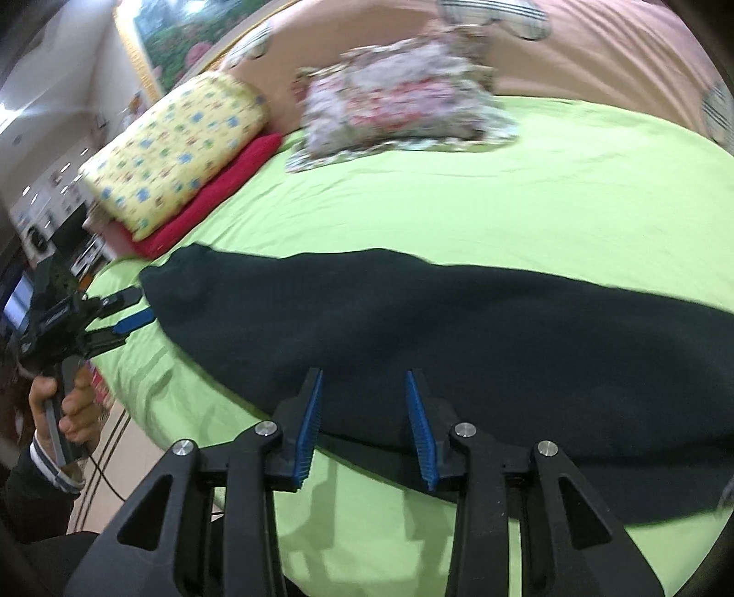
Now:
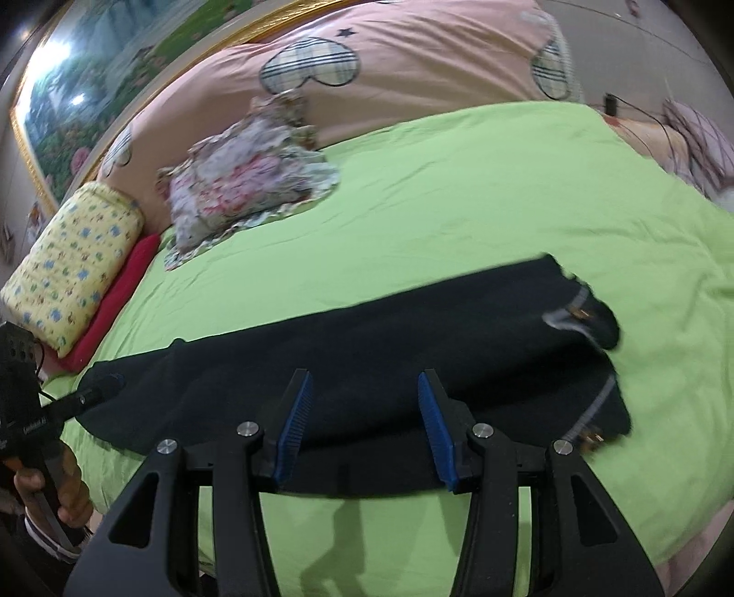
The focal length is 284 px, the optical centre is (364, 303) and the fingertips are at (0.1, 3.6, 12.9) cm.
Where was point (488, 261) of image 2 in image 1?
[692, 291]
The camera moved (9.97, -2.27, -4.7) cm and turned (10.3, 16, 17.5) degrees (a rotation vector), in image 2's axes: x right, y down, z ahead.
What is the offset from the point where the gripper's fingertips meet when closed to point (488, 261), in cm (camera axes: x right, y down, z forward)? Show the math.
In image 1: (692, 291)
Lens distortion: too large to triangulate
Depth ≈ 22.9 cm
Right of the camera ≈ 10.8 cm
Down from the camera ≈ -3.7 cm
From the fingertips = (right, down, depth) - fingertips = (10.8, -3.7, 22.9) - (0.1, 3.6, 12.9) = (10.7, -7.3, 10.0) cm
Would the fingertips close on that exact spot? no
